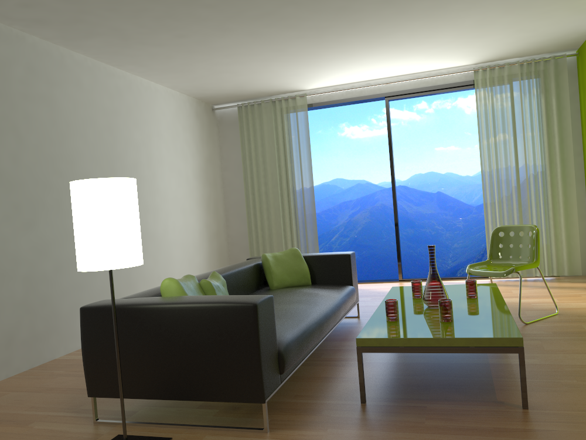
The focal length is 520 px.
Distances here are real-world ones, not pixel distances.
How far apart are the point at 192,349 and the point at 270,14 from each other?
2.86m

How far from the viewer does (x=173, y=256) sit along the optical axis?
6077mm

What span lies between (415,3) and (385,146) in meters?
8.75

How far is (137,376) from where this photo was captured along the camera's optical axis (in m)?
2.63

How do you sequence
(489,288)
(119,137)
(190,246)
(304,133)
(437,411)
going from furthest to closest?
1. (304,133)
2. (190,246)
3. (119,137)
4. (489,288)
5. (437,411)

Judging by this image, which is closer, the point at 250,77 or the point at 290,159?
the point at 250,77

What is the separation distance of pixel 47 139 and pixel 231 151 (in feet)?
11.1

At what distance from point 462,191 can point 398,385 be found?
1021cm

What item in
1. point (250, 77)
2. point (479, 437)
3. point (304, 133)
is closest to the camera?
point (479, 437)

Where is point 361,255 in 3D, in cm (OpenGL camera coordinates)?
(171, -89, -1304)

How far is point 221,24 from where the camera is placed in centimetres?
433

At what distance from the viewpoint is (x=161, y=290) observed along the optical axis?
287 cm

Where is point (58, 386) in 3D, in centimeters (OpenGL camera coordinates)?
(-156, -111, -346)

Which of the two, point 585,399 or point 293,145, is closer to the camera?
point 585,399

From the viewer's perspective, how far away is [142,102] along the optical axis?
18.7 feet

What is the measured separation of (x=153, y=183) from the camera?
5777mm

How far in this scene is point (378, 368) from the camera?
10.8 ft

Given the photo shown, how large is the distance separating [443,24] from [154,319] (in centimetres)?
379

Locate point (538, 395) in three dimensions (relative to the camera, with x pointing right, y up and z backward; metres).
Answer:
(1.25, -0.89, -2.65)

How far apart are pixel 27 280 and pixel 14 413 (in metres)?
1.27

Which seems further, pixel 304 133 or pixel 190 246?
pixel 304 133

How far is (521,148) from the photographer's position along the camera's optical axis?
6213 millimetres

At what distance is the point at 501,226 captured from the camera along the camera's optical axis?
471cm
